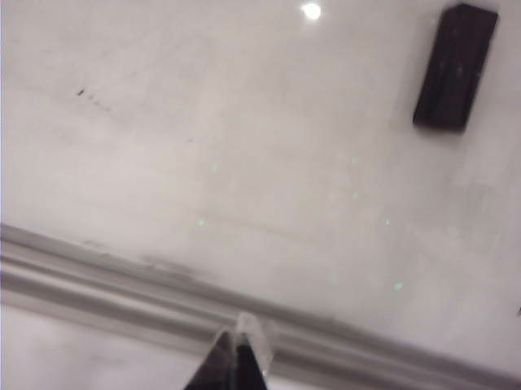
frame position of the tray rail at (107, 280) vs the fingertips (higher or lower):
higher
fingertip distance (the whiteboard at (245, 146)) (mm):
326
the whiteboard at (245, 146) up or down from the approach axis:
down
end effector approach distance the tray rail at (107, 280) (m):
0.253
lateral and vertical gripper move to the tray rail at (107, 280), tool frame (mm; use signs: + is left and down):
(174, 207)
